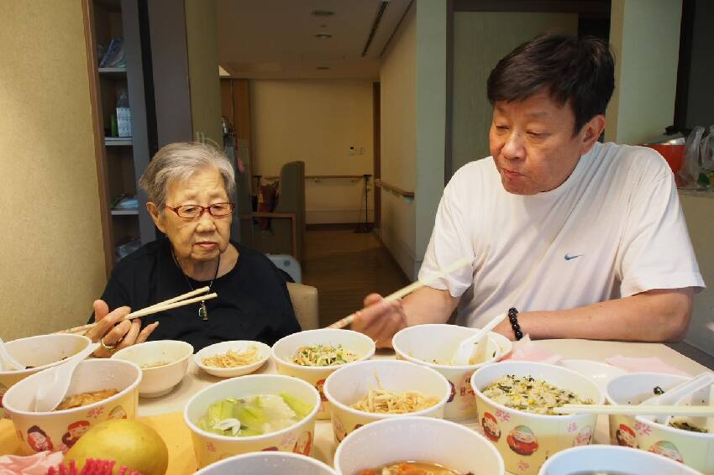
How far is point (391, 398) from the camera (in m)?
0.827
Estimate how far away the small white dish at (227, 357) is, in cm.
113.3
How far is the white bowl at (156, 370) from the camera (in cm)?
108.1
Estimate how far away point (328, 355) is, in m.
1.029
